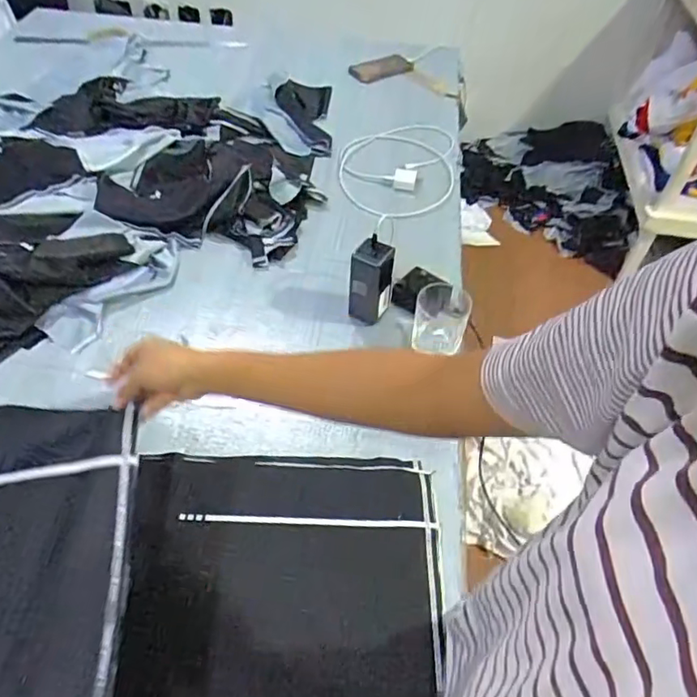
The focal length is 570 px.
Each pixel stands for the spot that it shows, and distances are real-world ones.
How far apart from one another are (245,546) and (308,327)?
37.7cm

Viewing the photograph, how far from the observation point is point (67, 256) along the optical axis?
3.028 ft

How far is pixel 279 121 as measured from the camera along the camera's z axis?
1293 mm

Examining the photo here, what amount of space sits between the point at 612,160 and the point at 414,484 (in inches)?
76.56

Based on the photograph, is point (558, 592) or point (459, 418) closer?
point (558, 592)

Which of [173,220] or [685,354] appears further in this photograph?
[173,220]

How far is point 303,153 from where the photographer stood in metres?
1.236

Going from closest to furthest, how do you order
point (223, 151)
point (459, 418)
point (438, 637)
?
1. point (459, 418)
2. point (438, 637)
3. point (223, 151)

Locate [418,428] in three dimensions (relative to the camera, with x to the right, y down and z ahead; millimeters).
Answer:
(58, 65, 471)

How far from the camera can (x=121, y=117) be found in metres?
1.256

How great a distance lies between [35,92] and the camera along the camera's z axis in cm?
150.0

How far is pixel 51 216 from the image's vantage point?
994 mm

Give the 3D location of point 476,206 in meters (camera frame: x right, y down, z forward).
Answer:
(0.519, -0.575, 2.321)

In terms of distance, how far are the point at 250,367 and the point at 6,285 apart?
571 mm

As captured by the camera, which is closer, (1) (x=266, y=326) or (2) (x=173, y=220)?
(1) (x=266, y=326)

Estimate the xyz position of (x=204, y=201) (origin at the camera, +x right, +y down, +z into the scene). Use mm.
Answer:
(-269, -275, 1072)

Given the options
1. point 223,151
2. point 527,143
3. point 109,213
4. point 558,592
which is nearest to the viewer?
point 558,592

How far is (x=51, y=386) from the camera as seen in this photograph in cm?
83.5

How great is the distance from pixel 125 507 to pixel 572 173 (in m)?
2.165

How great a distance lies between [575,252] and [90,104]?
1.699 m

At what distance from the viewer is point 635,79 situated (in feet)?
6.931

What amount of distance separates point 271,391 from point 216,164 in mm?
747

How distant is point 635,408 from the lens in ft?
0.898
